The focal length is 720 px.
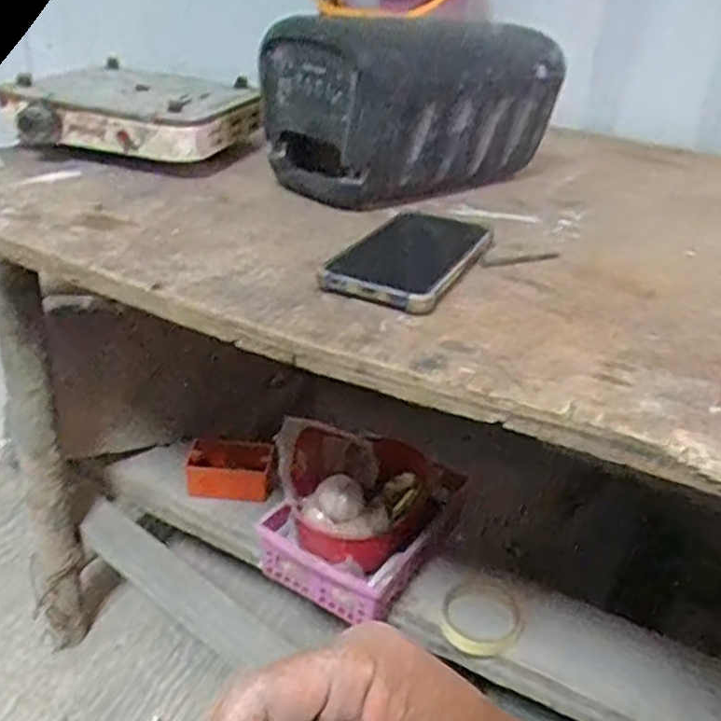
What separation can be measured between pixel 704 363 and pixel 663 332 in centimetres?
3.6

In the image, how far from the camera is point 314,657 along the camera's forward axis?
21.9cm

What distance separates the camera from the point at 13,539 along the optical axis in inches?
41.08

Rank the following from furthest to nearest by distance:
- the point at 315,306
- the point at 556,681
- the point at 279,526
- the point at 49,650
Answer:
the point at 49,650
the point at 279,526
the point at 556,681
the point at 315,306

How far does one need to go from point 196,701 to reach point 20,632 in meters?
0.26

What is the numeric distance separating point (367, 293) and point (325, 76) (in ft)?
0.73

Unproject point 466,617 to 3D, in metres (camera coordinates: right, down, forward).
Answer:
(0.112, 0.270, 0.754)

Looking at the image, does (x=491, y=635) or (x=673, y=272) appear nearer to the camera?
(x=673, y=272)

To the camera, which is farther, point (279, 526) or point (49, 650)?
point (49, 650)

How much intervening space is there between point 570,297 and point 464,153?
0.711ft

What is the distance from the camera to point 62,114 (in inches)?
24.63

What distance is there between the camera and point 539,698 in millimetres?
728

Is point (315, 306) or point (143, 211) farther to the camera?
point (143, 211)

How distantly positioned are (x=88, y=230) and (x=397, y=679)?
1.373 ft

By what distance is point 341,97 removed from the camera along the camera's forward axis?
1.851ft

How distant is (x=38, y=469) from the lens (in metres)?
0.78

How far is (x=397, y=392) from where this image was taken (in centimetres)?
39.1

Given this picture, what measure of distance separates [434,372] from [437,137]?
0.33m

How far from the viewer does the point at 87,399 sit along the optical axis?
0.89 m

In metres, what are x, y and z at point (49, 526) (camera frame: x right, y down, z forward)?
(-0.356, 0.190, 0.817)

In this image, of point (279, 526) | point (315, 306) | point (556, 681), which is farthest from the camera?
point (279, 526)

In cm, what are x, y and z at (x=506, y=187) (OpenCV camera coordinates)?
(14.2, -16.8, 70.0)

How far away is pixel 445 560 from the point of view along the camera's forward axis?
32.12 inches
